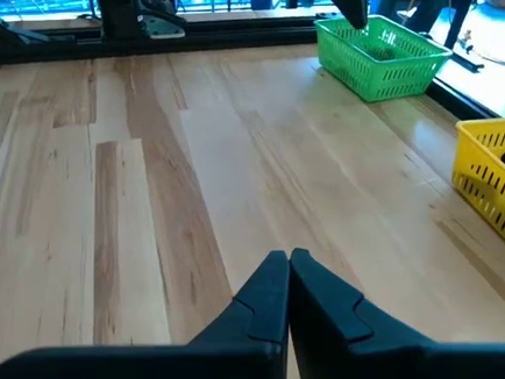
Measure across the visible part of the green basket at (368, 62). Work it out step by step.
Real size ≈ 16.2 cm
Edge pixels: (316, 29), (426, 85)
Size in the image = √((426 - 316)² + (85 - 29)²) = 123 px
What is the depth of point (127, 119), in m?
0.410
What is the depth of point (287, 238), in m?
0.291
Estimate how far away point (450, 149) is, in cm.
39.6
